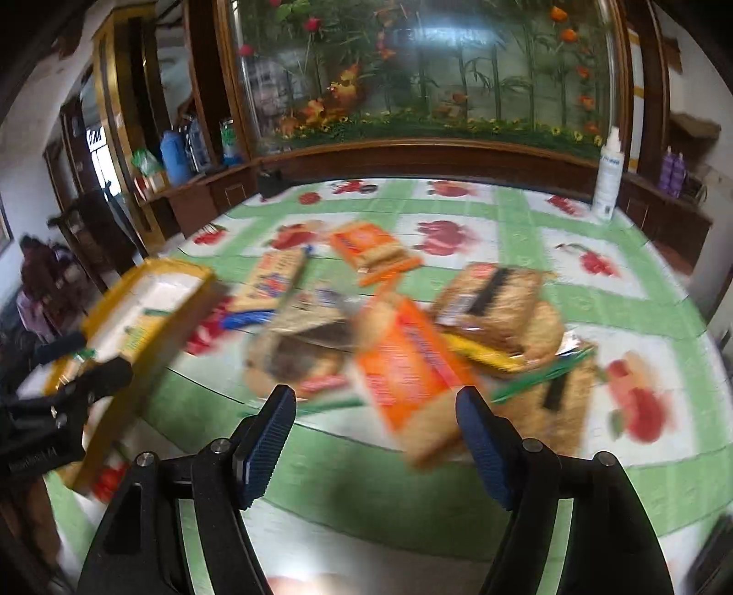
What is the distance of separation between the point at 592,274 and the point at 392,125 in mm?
1093

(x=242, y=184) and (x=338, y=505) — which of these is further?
(x=242, y=184)

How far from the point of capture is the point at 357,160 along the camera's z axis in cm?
108.9

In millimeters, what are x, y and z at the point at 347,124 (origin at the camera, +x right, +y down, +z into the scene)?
(-118, -844, 1037)

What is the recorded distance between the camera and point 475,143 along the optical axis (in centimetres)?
90.9

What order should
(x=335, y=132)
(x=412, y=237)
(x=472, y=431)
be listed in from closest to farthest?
(x=472, y=431), (x=412, y=237), (x=335, y=132)

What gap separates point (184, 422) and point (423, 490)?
185mm

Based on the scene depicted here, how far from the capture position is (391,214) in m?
0.393

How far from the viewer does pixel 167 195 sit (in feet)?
4.033

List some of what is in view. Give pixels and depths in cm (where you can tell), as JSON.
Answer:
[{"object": "white bottle", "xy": [606, 177]}, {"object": "yellow-and-blue pack", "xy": [274, 275], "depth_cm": 27.4}, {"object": "glass flower display", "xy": [413, 78]}, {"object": "orange cracker pack", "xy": [407, 367], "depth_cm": 15.2}, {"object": "green fruit-print tablecloth", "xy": [518, 215], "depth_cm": 36.3}]

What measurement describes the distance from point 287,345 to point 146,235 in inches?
92.20

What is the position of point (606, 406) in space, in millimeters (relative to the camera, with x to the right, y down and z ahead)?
(169, 66, 145)

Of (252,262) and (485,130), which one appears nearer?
(252,262)

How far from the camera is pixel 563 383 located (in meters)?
0.147

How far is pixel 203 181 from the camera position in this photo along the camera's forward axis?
3.737 ft

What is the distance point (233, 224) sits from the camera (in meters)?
0.465

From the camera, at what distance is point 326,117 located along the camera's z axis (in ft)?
3.332

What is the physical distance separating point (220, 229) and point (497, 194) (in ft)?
1.663
